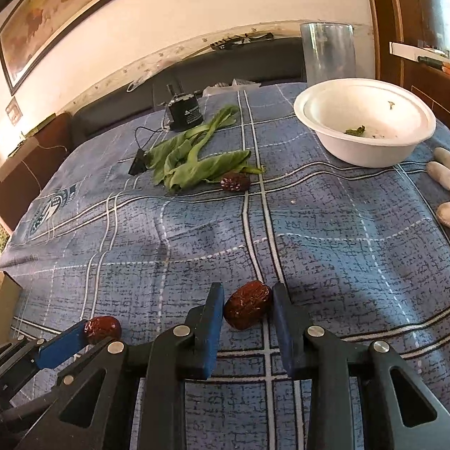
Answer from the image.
> I'm curious how wide the wrinkled red date is. Tell me briefly.
Probably around 2.1 centimeters.
> As seen in the photo, which lies farther from the camera: the blue plaid cloth or the white bowl? Answer in a sentence.
The white bowl is the farther one.
> From where this photo was taken, how far away is the wrinkled red date? Tell me briefly.
11.2 centimeters or so.
> what is distance between the white bowl located at [365, 129] and the blue plaid cloth located at [338, 236]
Answer in a sentence.
The distance is about 16.4 centimeters.
